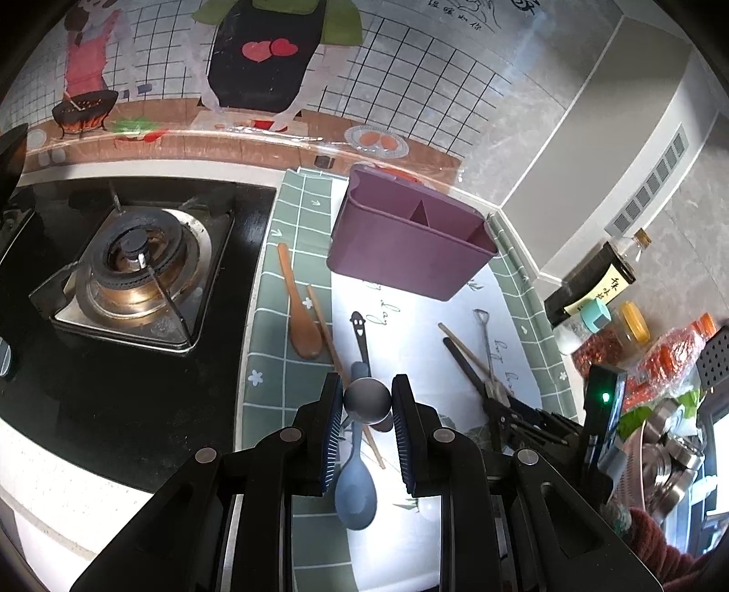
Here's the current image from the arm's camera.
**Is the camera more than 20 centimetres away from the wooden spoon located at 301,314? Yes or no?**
yes

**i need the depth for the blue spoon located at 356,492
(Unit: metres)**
0.201 metres

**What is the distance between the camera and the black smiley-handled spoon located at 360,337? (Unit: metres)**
0.300 metres

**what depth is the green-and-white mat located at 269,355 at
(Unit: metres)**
0.246 metres

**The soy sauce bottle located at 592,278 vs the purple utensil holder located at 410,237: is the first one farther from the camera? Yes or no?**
yes

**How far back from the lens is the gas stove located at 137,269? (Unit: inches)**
8.4 inches

